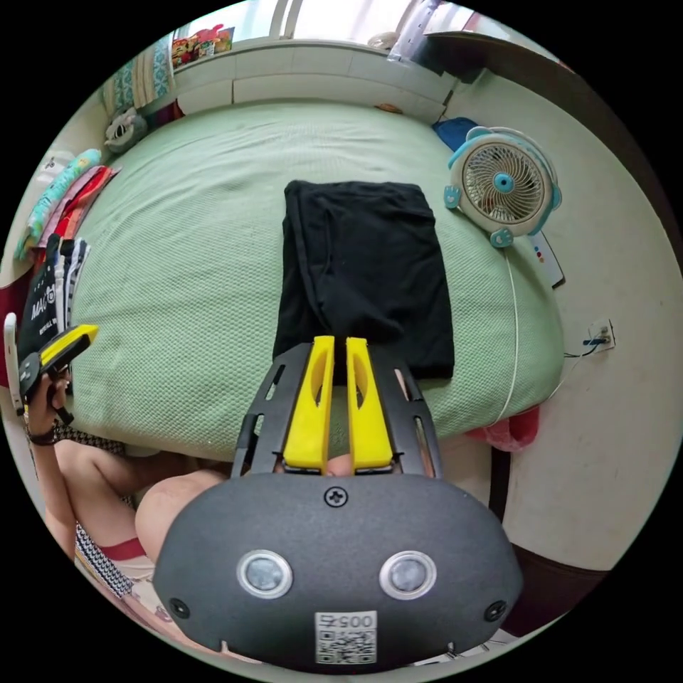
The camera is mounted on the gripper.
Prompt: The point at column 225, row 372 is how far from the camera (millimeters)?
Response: 254 millimeters.

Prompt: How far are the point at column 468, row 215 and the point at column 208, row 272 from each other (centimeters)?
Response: 62.7 centimeters.

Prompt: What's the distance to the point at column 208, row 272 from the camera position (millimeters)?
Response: 280 millimeters.

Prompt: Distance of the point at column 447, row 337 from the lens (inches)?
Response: 11.5 inches.

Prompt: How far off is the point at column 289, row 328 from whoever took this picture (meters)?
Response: 0.252 meters.

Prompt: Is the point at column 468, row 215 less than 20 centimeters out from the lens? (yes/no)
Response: No.

